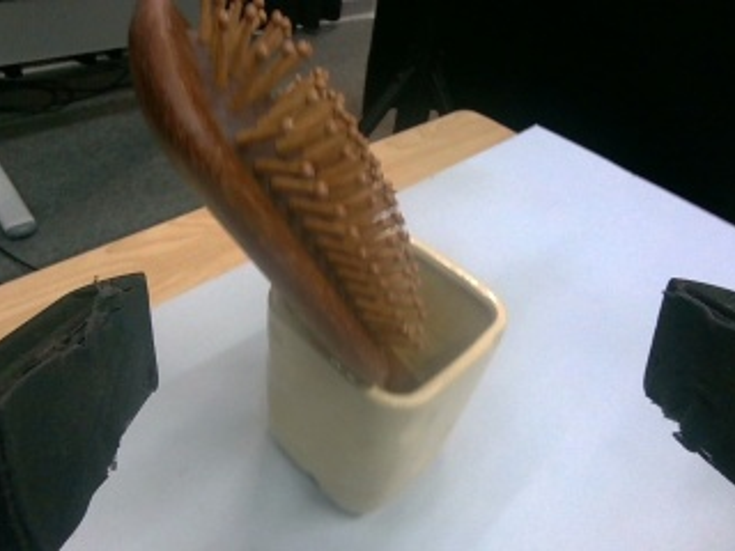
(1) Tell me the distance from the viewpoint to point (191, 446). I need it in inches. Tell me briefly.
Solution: Measured from the camera, point (191, 446) is 10.3 in away.
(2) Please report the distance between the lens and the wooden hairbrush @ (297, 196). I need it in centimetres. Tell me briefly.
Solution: The camera sees the wooden hairbrush @ (297, 196) at a depth of 11.2 cm.
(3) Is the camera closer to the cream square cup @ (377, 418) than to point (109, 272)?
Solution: Yes.
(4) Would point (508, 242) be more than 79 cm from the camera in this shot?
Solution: No.
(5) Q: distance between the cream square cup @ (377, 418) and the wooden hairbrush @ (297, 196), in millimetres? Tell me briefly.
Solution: The distance of the cream square cup @ (377, 418) from the wooden hairbrush @ (297, 196) is about 101 mm.
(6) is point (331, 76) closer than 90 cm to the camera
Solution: No.
